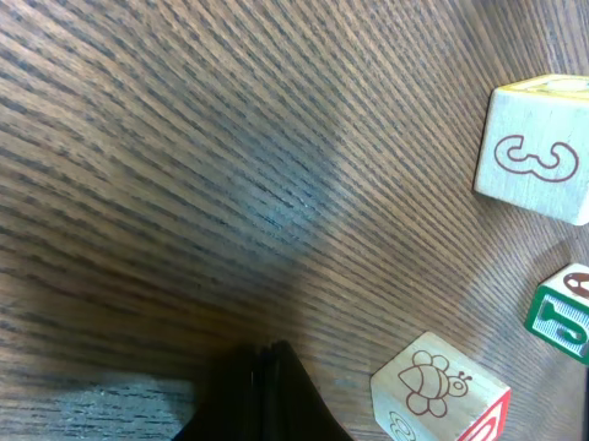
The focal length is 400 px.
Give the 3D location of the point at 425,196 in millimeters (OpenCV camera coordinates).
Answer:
(36, -7, 113)

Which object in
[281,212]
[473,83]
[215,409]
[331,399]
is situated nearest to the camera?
[215,409]

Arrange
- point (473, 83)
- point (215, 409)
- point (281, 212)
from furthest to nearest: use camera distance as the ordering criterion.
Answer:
1. point (473, 83)
2. point (281, 212)
3. point (215, 409)

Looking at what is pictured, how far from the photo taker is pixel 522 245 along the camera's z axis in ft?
0.545

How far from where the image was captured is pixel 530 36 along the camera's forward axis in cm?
11.2

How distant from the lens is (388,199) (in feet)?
0.343

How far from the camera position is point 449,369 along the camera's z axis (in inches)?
5.21

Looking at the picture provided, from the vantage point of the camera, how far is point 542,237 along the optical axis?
0.175 metres

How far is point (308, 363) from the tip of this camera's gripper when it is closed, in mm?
22

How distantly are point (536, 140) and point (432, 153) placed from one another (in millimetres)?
26

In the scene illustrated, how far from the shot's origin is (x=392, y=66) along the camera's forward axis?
87 millimetres

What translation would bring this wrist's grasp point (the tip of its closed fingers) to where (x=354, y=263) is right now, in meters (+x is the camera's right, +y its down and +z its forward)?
(0.024, -0.023, 0.011)

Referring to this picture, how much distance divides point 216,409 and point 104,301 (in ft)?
0.091

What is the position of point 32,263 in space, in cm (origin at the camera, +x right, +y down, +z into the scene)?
(-4.1, 0.7, 5.9)

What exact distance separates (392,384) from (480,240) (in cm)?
5.8

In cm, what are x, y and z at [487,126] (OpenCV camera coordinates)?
(5.4, -2.6, 11.5)

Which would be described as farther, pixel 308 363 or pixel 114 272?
pixel 308 363

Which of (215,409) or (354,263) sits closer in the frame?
(215,409)

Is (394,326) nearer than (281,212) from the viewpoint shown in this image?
No

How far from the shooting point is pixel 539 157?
0.106 m

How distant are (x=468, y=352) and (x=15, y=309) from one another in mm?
174

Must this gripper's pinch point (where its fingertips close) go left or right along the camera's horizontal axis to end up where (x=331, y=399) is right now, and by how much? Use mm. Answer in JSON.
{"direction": "right", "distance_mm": 20}

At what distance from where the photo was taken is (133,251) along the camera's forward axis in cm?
6.8

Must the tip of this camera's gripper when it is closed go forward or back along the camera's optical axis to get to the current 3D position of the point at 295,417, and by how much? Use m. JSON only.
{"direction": "back", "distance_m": 0.035}

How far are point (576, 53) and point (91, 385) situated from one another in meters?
0.162

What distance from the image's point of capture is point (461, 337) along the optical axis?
0.551 feet

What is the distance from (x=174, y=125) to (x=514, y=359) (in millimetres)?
228
